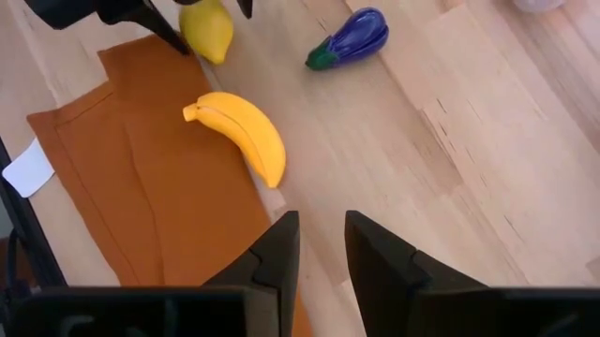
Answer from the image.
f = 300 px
If the robot picked up the banana, which way would it have to carry it in the image to reach the eggplant, down or up?
up

Seen in the photo, is the eggplant positioned left or right of the banana?
right

Horizontal direction for moving the cloth located at (151, 196) to the eggplant? (left/right)
right

Vertically in the image, from the eggplant to the cloth located at (151, 196): up or down?
down

